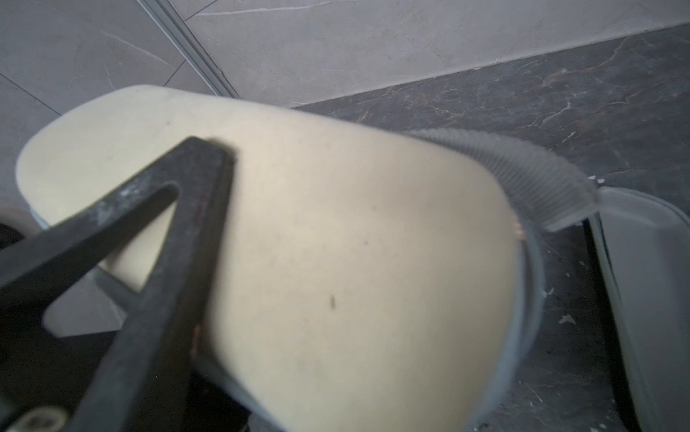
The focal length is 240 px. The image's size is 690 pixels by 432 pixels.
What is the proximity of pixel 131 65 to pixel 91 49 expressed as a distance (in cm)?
5.7

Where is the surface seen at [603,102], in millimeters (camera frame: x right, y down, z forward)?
(321, -126, 285)

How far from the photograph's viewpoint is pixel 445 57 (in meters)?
0.406

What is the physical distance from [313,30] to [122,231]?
1.635 feet

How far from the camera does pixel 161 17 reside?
498mm

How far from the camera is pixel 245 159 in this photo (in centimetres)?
7.4

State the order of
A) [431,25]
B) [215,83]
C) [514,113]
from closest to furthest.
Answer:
[514,113]
[431,25]
[215,83]

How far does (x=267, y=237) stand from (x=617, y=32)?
518 millimetres

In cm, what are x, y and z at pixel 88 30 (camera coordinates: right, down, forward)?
(-43.1, -30.7, 42.6)

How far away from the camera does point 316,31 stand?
443 mm

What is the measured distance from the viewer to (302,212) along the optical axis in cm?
6.1

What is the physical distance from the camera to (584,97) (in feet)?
0.976

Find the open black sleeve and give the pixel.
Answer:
(653, 298)

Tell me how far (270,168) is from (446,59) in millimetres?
462

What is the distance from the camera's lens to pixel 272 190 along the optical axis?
0.218ft

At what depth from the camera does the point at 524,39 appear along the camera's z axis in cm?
35.4

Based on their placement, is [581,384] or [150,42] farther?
[150,42]

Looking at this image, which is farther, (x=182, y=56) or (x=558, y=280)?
(x=182, y=56)

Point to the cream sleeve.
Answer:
(355, 243)
